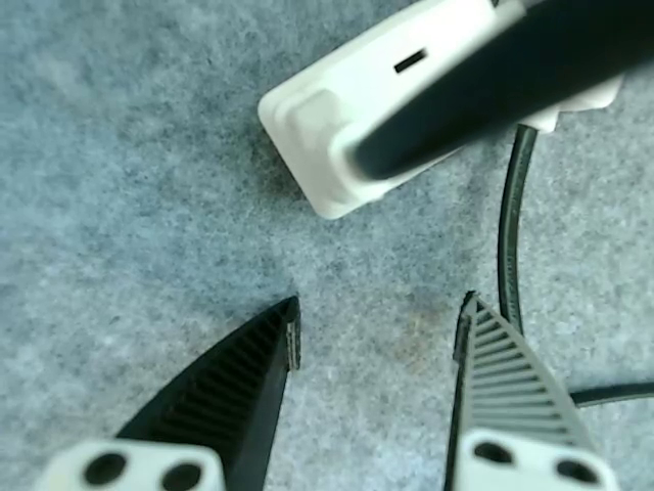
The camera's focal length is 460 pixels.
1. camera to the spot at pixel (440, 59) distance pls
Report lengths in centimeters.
around 9.0 cm
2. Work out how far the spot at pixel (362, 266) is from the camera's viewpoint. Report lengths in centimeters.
around 12.2 cm
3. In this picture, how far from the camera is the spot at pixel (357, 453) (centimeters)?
around 13.4 cm
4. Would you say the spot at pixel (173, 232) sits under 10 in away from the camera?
yes
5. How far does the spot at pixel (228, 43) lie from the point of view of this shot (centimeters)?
around 10.4 cm
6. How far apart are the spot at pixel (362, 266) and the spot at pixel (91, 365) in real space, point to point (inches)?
around 2.8 in
